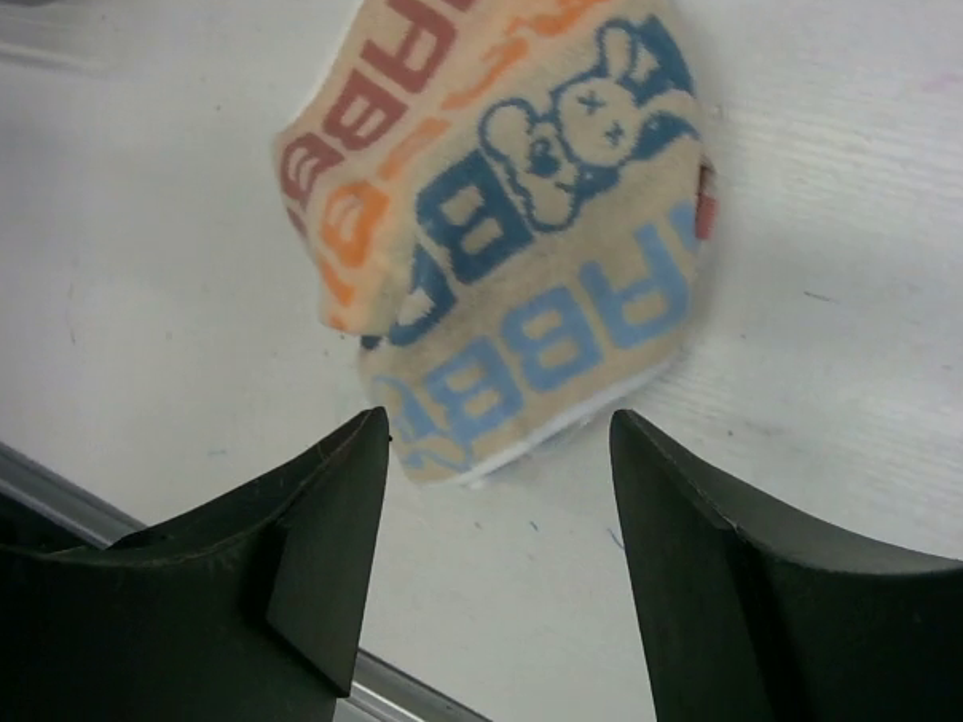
### From the tips of the fingers, how far forward along the approach axis is the towel at x=493, y=168 in cm?
11.8cm

### How big is the sideways gap from the hand to the towel at x=493, y=168, and which way in cm?
0.3cm to the left

